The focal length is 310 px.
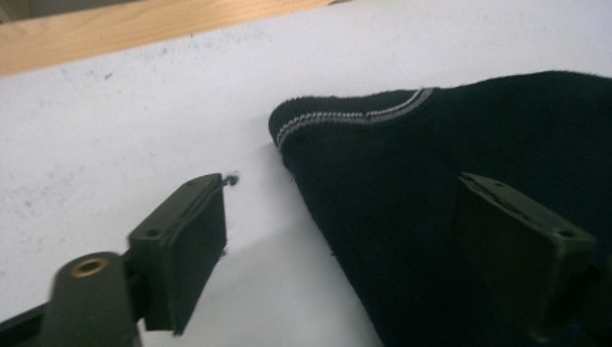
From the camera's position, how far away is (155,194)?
14.5 centimetres

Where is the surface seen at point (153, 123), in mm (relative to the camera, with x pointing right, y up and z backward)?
(-82, 27, -168)

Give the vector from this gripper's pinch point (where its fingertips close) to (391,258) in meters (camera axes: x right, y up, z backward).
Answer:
(0.017, -0.019, 0.017)

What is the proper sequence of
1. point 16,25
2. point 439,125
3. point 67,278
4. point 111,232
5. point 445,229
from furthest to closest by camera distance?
point 16,25
point 439,125
point 111,232
point 445,229
point 67,278

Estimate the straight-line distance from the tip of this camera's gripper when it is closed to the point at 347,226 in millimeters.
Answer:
15

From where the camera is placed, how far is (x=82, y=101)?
172 mm

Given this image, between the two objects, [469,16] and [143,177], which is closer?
[143,177]

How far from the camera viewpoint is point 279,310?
0.12 meters

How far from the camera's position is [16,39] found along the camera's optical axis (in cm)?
22.7

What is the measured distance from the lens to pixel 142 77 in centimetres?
18.7

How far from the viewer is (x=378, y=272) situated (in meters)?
0.09

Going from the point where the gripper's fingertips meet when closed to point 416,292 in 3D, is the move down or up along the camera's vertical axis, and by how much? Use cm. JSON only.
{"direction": "down", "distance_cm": 2.8}

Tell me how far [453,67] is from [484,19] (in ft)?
0.26

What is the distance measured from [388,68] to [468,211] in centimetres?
14.6

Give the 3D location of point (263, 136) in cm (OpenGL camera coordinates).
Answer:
(-2.3, 2.0, -16.9)

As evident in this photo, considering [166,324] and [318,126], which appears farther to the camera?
[318,126]

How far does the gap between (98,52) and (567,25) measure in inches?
14.65

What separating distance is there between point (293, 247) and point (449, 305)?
0.07 metres

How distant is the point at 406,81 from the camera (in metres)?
0.20

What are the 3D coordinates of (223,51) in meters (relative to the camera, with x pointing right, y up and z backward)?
(-0.055, 0.080, -0.206)

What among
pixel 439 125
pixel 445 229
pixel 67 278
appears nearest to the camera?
pixel 67 278

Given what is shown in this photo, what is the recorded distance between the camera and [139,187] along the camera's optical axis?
14.6 cm

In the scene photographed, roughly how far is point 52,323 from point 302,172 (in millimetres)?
96

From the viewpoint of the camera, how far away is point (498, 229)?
7.6cm

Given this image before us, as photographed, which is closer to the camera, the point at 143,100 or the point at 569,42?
the point at 143,100

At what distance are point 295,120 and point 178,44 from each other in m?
0.12

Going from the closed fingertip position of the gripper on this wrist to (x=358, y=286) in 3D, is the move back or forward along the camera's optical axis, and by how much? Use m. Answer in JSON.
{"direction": "back", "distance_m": 0.020}
